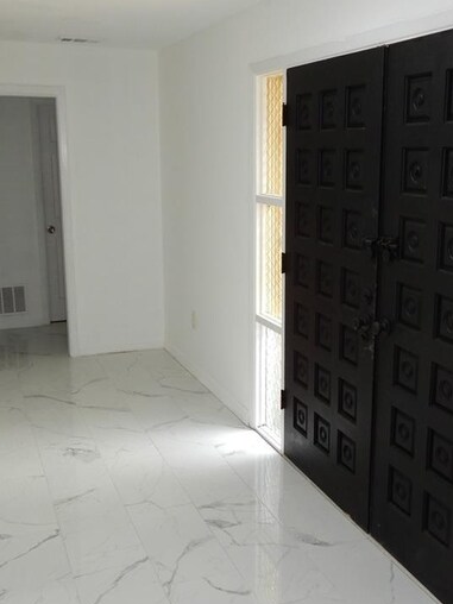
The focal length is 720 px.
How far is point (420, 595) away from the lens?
2645 mm

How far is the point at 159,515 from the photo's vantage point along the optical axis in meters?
3.30

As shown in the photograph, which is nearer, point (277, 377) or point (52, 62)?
point (277, 377)

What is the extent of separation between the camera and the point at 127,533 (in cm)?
316

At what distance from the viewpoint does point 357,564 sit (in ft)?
9.38

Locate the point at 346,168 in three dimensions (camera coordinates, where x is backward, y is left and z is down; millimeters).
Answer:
(-3019, -512, -569)

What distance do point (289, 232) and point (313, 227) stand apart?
247 millimetres

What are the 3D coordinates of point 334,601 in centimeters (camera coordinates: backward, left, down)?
(-264, -40, 111)

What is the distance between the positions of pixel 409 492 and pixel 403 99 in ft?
4.92

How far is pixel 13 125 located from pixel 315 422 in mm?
4367

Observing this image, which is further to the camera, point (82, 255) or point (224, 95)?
point (82, 255)

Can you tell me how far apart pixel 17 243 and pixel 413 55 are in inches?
195

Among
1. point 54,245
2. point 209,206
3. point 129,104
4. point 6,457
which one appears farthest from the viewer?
point 54,245

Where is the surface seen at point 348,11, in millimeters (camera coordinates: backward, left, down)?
(-2911, -503, -1191)

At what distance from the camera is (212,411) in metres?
4.59

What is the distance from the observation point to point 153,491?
3.54 metres

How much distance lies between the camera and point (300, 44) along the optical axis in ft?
10.9

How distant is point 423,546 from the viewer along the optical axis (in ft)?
8.76

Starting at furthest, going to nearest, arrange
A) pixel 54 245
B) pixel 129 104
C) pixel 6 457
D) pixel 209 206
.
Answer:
pixel 54 245 → pixel 129 104 → pixel 209 206 → pixel 6 457

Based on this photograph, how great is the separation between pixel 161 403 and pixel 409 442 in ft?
7.71

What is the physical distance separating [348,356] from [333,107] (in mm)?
1085

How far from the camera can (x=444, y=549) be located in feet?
8.35

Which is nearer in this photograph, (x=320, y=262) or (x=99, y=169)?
(x=320, y=262)
